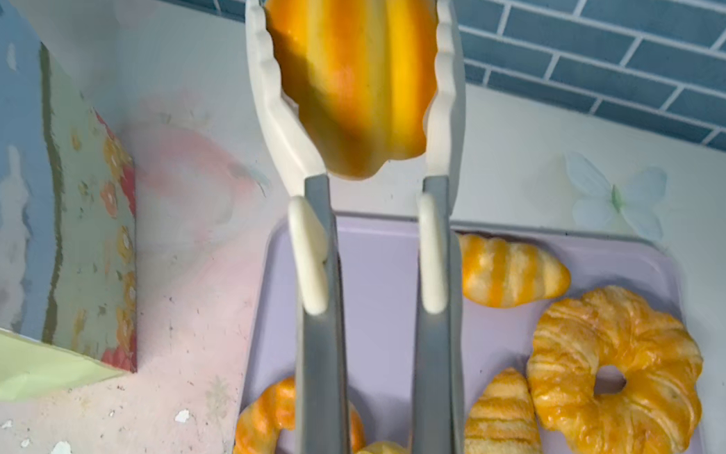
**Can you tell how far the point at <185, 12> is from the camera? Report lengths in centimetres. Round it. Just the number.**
59

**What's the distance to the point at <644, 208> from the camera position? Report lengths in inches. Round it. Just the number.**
18

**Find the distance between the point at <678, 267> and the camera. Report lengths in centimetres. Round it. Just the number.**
44

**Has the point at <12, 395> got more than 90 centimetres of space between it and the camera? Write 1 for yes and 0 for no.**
0

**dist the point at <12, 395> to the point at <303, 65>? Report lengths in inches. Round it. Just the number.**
16

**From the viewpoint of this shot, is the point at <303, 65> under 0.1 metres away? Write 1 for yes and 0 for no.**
0

